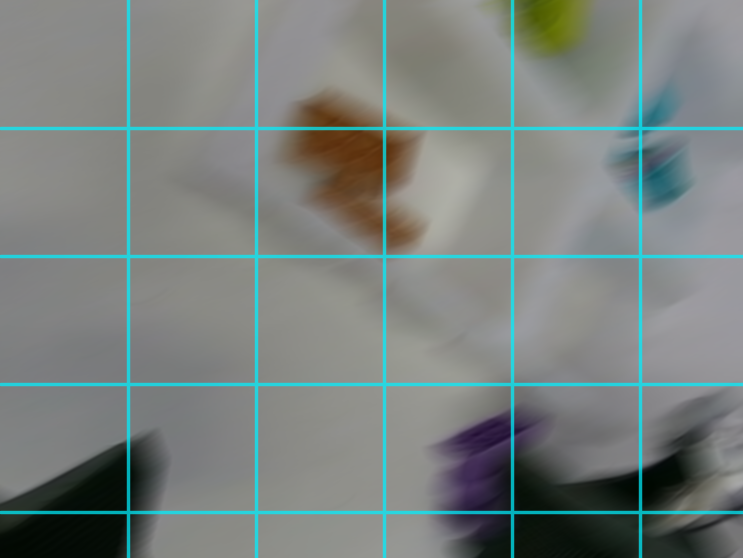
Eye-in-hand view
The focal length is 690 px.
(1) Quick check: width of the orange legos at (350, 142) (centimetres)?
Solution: ~3.5 centimetres
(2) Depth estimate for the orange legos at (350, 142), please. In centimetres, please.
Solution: ~35.6 centimetres
